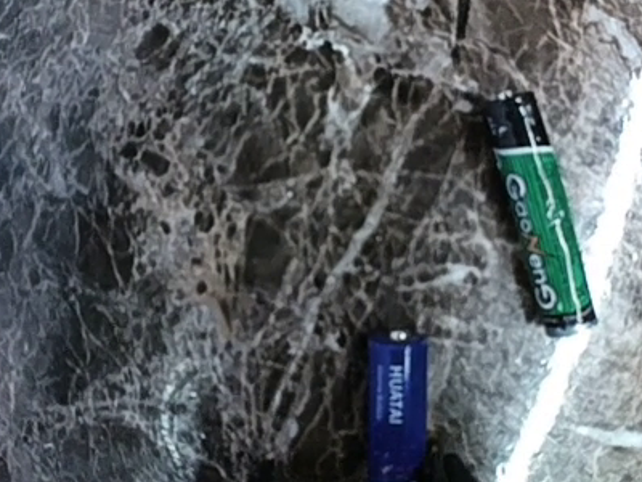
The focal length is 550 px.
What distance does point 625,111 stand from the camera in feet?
0.299

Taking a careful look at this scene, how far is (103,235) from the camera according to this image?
99mm

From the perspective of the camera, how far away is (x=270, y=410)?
0.327 feet

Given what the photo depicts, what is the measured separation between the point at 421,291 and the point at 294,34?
0.167 ft

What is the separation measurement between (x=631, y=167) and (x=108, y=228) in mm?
99

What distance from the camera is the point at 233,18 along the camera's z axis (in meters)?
0.094

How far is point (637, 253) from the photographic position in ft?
0.306

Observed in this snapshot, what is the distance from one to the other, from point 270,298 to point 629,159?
0.072 m

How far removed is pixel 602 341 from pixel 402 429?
4.2cm

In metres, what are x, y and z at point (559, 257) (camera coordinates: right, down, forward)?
(0.039, 0.003, 0.085)

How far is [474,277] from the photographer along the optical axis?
0.095 metres

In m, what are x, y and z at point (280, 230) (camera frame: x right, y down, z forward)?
(-0.007, -0.002, 0.097)

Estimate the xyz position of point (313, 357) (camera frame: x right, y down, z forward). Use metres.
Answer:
(-0.001, 0.021, 0.098)

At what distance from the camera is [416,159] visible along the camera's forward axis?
0.094 metres

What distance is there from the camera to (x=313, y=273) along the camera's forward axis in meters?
0.097

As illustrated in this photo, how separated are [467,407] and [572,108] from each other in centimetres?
5.9

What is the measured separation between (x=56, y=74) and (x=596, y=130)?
10.4 cm

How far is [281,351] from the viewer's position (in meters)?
0.098
